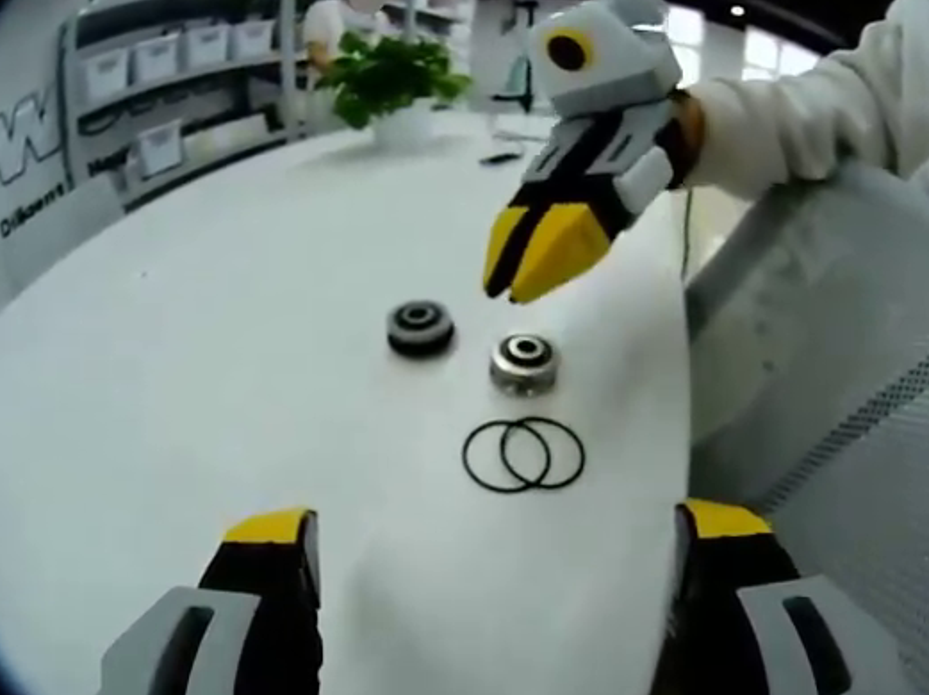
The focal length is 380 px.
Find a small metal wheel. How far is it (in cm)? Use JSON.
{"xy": [421, 330], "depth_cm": 23.1}
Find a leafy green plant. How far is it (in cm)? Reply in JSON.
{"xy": [378, 77], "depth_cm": 64.2}
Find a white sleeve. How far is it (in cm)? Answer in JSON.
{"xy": [778, 130], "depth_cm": 19.1}
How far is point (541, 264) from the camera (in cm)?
15.5
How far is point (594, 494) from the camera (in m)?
0.165
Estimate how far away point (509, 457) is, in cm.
18.2
